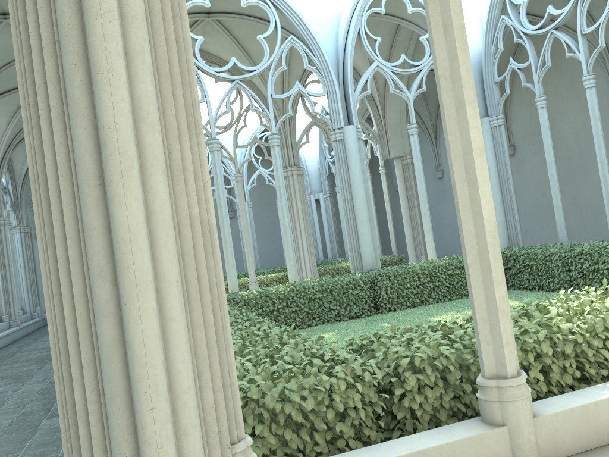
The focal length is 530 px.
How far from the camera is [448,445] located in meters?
2.43

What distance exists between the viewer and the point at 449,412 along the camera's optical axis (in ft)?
9.72

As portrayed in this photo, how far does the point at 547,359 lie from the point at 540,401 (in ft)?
1.31

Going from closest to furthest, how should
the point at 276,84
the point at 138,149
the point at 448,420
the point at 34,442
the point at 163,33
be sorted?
the point at 138,149 < the point at 163,33 < the point at 448,420 < the point at 34,442 < the point at 276,84

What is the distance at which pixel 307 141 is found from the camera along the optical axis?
53.7 ft

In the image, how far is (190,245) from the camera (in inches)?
84.2

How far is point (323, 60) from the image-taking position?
37.7ft

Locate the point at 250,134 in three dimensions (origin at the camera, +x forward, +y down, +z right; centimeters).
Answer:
(2605, -463, -266)

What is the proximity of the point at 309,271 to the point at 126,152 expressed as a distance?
13905 millimetres

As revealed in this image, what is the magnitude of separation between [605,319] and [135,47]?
3.08 meters

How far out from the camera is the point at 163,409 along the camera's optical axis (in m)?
1.89

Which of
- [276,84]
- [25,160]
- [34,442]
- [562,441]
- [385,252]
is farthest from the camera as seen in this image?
[385,252]

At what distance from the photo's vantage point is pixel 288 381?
9.65 feet

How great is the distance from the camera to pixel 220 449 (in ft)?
6.92

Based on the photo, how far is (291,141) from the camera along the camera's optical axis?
16.1 metres

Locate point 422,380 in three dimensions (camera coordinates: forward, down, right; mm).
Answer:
(2905, 837, 650)

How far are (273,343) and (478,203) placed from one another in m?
2.00

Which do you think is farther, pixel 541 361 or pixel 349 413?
pixel 541 361

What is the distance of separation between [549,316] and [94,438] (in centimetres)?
289

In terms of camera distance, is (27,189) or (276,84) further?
(27,189)

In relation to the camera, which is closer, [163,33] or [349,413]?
[163,33]

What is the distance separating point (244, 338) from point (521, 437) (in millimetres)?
2308

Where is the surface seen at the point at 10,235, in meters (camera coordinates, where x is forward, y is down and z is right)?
(19.36, 0.27, -10.80)
